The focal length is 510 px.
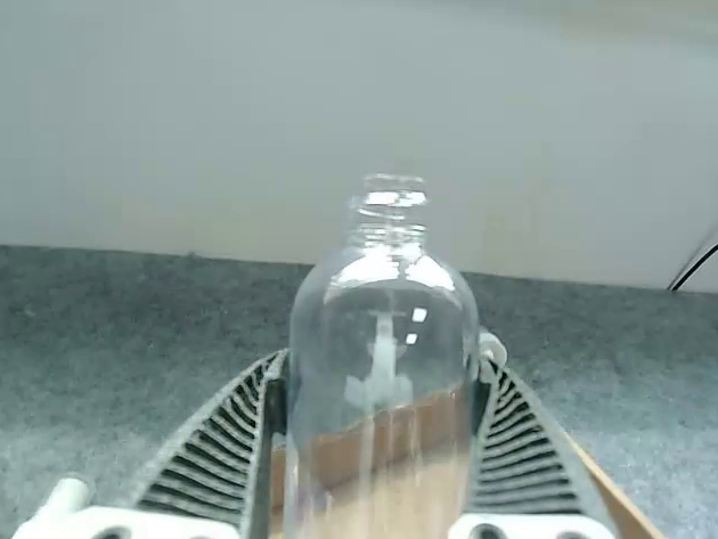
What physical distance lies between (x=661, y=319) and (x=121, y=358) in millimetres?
410

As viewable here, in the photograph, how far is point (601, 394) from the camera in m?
0.340

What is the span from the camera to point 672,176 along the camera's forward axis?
398 mm

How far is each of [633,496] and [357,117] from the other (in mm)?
281

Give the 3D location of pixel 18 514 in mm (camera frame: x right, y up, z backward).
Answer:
(-148, -106, -225)

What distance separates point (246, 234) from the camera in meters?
0.392

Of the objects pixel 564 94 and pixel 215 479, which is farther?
pixel 564 94

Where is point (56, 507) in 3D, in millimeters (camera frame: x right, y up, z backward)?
(-124, -98, -214)

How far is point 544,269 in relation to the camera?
0.441 meters

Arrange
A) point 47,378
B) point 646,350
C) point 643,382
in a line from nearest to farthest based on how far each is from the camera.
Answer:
point 47,378 < point 643,382 < point 646,350

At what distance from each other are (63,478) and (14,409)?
5.3 centimetres

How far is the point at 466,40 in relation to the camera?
0.322 meters

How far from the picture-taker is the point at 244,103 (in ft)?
1.096

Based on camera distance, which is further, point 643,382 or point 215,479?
point 643,382

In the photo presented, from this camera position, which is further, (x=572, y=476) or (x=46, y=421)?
(x=46, y=421)

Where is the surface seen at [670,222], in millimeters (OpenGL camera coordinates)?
(261, 39, -426)

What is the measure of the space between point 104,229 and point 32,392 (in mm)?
139

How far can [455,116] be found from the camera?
0.353 m

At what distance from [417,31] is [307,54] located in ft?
0.228

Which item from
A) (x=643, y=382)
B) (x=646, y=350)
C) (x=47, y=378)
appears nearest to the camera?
(x=47, y=378)

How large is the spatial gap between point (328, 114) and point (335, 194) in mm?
60

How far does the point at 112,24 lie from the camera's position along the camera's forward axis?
30.0 cm

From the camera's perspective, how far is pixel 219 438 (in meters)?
0.096
